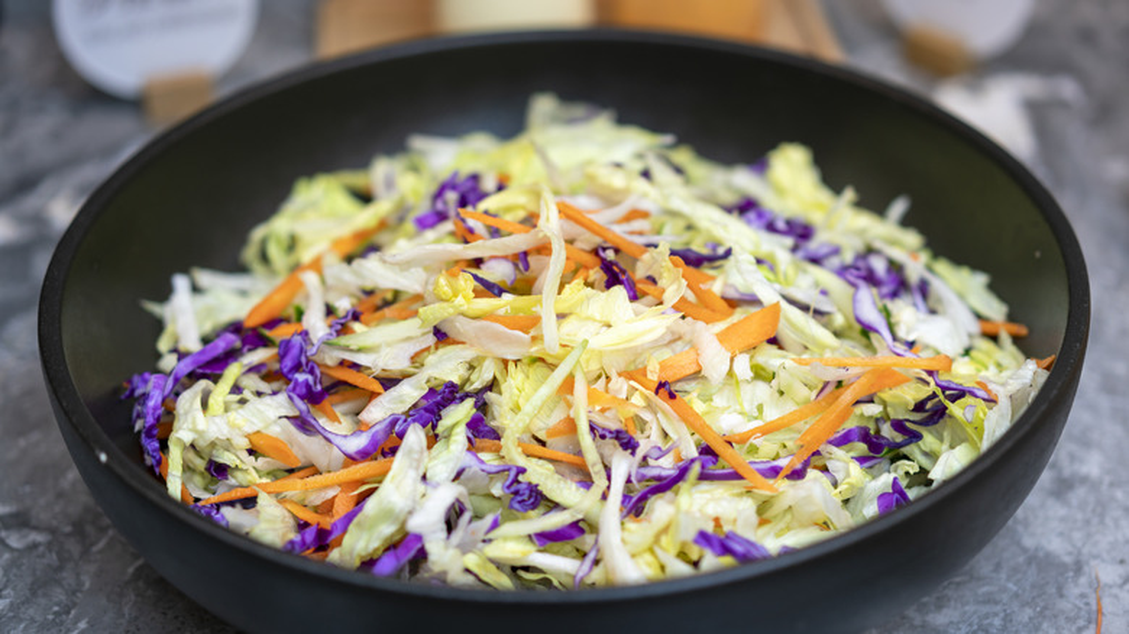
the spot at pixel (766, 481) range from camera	390 millimetres
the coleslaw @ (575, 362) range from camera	403 millimetres
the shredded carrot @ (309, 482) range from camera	398 millimetres
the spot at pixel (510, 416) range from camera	405 millimetres
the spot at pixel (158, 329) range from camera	478 millimetres
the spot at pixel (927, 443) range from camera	419 millimetres
